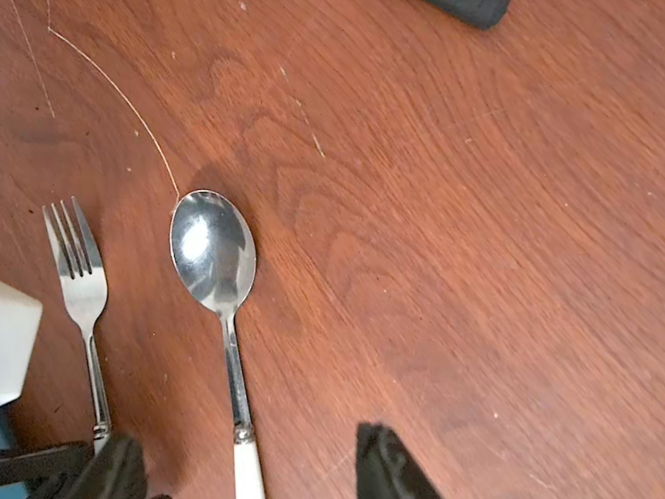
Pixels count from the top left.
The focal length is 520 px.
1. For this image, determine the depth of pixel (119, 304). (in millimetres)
232
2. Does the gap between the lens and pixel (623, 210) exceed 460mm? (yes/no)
no
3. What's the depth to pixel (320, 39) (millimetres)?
221
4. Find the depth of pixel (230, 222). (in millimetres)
210
